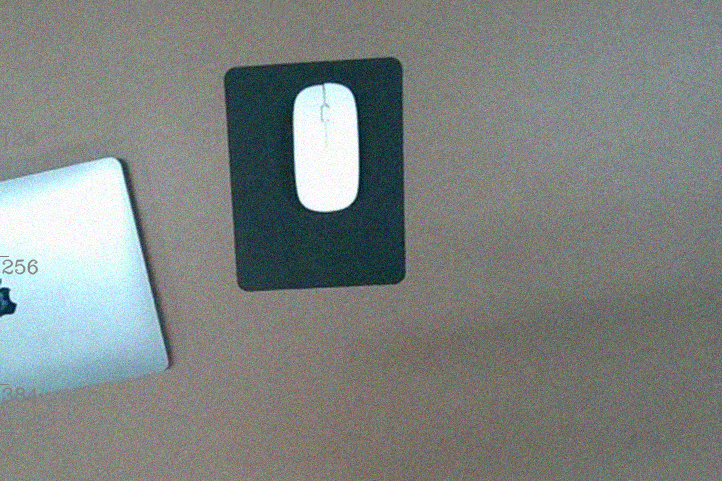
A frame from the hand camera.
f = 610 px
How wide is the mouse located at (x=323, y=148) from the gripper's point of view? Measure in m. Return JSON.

{"value_m": 0.060}

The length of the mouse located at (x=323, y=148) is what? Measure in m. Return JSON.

{"value_m": 0.113}

